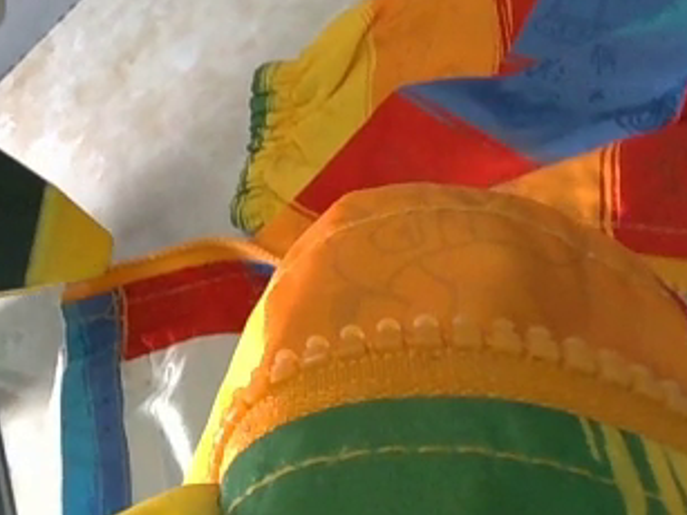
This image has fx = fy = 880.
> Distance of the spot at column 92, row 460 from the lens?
about 0.287 metres
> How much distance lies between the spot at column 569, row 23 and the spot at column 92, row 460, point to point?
about 0.223 metres
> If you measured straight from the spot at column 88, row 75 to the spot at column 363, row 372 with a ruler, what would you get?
about 0.495 metres
